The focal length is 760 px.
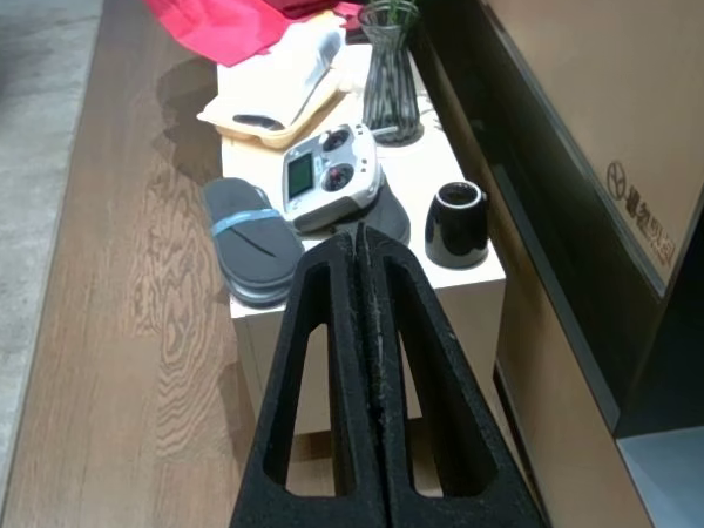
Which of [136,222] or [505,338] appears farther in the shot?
[136,222]

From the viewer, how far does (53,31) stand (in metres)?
2.491

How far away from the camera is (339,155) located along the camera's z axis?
1.111 meters

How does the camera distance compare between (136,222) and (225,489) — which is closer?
(225,489)

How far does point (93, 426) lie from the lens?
134.7 centimetres

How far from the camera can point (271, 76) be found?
1322 mm

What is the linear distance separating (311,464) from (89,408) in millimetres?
454

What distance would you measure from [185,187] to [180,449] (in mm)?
765

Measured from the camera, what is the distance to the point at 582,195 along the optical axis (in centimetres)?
92.0

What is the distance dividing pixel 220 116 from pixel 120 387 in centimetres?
55.4

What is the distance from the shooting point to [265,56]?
146.8cm

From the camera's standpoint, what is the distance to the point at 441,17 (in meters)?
1.455

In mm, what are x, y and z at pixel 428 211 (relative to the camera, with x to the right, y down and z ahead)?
(100, -74, 1055)

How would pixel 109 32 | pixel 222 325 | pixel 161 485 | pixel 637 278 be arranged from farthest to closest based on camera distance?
pixel 109 32 → pixel 222 325 → pixel 161 485 → pixel 637 278

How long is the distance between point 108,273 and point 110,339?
199 millimetres

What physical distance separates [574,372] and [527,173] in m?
0.292

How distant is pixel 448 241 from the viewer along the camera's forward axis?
103.7cm

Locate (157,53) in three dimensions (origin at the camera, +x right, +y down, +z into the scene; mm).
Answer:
(-621, -669, 2351)

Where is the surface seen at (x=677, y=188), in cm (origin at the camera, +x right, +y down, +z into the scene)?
(30.4, -7.2, 73.7)

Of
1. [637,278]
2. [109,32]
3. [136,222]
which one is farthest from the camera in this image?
[109,32]

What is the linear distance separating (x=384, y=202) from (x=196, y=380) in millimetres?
564

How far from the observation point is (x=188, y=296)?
5.192 feet

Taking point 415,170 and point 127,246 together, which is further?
point 127,246
